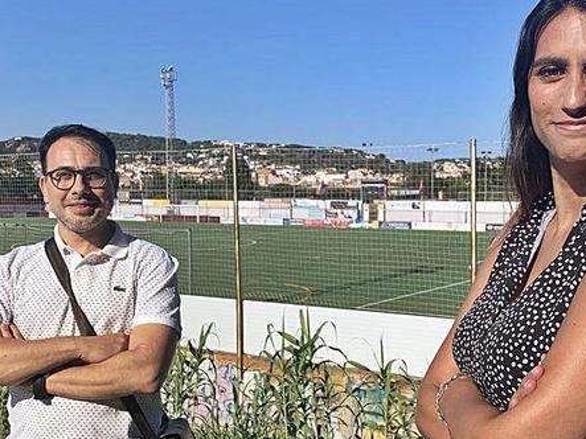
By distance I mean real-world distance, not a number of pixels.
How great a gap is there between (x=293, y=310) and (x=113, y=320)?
8.06 metres

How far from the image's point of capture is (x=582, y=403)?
46.1 inches

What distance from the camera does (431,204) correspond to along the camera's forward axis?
30.7ft

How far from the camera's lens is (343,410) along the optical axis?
16.3ft

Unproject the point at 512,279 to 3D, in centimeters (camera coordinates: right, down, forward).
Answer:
(38, 10, 148)

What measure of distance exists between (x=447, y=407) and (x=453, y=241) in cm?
1529

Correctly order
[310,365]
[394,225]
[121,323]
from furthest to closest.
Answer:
[394,225], [310,365], [121,323]

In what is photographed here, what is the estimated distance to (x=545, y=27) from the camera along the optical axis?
1.42 meters

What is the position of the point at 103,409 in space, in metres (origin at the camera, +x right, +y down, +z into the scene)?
(-0.53, 0.53, 2.47)

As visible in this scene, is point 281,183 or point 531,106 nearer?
point 531,106

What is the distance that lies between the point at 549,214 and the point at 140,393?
1.34 metres

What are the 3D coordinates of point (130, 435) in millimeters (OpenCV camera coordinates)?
(-458, 612, 2484)

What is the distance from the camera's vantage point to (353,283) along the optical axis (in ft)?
72.4

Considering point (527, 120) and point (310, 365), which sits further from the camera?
point (310, 365)

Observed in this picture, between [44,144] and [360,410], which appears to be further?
[360,410]

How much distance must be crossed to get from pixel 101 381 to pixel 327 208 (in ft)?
28.5

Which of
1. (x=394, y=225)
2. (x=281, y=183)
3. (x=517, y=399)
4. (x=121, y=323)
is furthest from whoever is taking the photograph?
(x=394, y=225)

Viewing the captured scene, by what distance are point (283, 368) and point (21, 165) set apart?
27.2 ft

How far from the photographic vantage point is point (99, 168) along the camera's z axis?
8.58ft

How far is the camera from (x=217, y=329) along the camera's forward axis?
10469 millimetres

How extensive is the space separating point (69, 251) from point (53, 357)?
337mm

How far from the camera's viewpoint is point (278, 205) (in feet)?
34.1

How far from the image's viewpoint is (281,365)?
477cm
